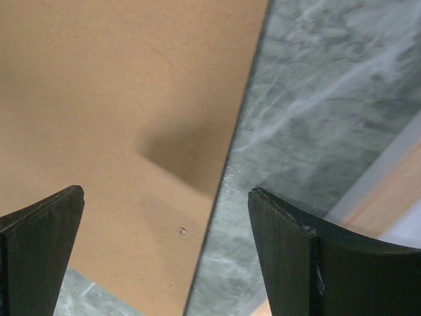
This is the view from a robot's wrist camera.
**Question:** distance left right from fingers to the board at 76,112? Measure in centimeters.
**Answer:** left: 6.4

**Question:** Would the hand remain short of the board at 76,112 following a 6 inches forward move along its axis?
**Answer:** Nope

